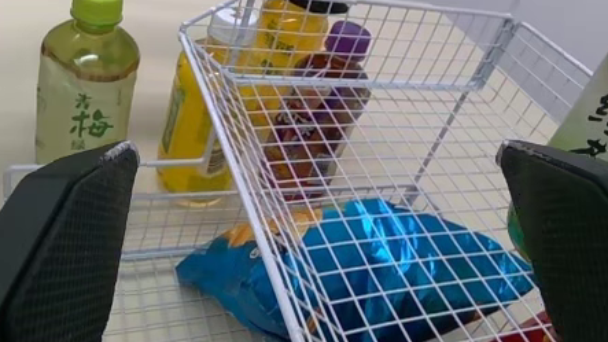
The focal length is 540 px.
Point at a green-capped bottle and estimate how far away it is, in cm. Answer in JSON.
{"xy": [91, 57], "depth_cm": 31.5}
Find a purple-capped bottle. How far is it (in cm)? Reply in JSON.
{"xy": [316, 116], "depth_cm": 37.7}
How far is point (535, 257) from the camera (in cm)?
9.2
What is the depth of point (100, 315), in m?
0.08
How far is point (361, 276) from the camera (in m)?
0.26
